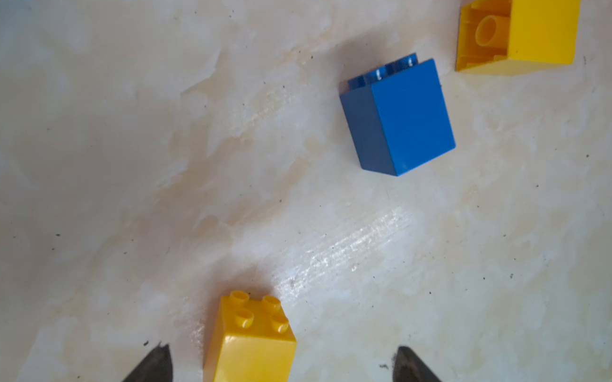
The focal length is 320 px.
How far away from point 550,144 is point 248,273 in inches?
7.69

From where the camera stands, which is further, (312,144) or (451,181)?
(451,181)

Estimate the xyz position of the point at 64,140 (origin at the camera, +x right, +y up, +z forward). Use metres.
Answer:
(-0.102, 0.020, 0.126)

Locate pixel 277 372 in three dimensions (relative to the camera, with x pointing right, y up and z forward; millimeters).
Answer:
(-13, -73, 139)

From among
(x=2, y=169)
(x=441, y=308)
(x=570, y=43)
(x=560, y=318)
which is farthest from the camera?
(x=560, y=318)

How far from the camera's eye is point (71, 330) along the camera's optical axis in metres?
0.138

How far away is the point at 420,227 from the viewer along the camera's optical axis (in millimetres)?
186

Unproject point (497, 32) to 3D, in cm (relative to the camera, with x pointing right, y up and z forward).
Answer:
(8.9, 7.0, 15.4)

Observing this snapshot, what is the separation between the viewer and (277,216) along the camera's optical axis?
0.159 metres

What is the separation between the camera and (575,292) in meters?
0.231

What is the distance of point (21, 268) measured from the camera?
0.128 m

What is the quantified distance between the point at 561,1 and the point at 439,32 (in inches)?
1.98

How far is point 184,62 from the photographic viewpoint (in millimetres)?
135

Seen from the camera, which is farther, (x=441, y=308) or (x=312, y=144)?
(x=441, y=308)

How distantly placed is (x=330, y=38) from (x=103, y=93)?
4.16 inches

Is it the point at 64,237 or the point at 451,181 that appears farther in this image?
the point at 451,181

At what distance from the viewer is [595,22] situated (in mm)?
201

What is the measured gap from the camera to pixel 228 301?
0.150 meters

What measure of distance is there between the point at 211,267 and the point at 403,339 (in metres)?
0.120

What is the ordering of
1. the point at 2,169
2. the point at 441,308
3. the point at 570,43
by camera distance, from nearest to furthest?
the point at 2,169 < the point at 570,43 < the point at 441,308

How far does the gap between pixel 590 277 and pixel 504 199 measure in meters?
0.095

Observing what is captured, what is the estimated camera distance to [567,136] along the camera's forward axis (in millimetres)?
208

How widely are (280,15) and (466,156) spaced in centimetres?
12.6
